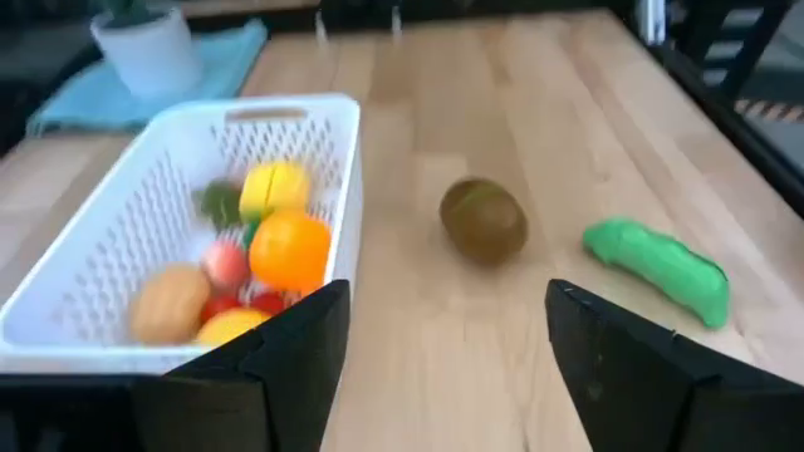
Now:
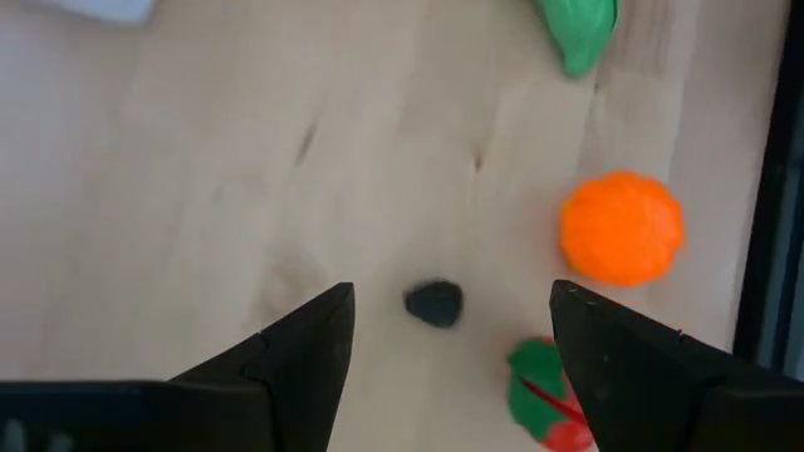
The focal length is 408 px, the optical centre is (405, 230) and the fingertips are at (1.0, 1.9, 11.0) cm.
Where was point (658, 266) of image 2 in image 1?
out of view
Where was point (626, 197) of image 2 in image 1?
out of view
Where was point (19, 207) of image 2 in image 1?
out of view
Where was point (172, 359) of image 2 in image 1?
out of view
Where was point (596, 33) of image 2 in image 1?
[719, 292]
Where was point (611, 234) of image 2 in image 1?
out of view
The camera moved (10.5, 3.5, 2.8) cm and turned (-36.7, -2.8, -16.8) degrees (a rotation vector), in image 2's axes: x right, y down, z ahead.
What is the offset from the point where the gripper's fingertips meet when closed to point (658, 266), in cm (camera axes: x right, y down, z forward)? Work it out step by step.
Same point in image 1: out of view, so can't triangulate
Depth ≈ 16.0 cm
Right of the camera = (x - centre x) * depth / focal length = (658 - 405) * 16.0 / 408 = 9.9 cm
Down from the camera = (y - centre y) * depth / focal length = (266 - 230) * 16.0 / 408 = 1.4 cm
Offset = (right, down, depth) - fingertips = (9.9, 1.4, 16.0) - (1.0, 1.9, 11.0) = (8.9, -0.5, 5.0) cm
Between the fingers? no
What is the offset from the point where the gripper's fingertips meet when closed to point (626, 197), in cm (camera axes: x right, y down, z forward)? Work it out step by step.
Same point in image 1: out of view, so can't triangulate
Depth ≈ 15.9 cm
Right of the camera = (x - centre x) * depth / focal length = (626 - 405) * 15.9 / 408 = 8.6 cm
Down from the camera = (y - centre y) * depth / focal length = (197 - 230) * 15.9 / 408 = -1.3 cm
Offset = (right, down, depth) - fingertips = (8.6, -1.3, 15.9) - (1.0, 1.9, 11.0) = (7.6, -3.2, 4.9) cm
Between the fingers? no
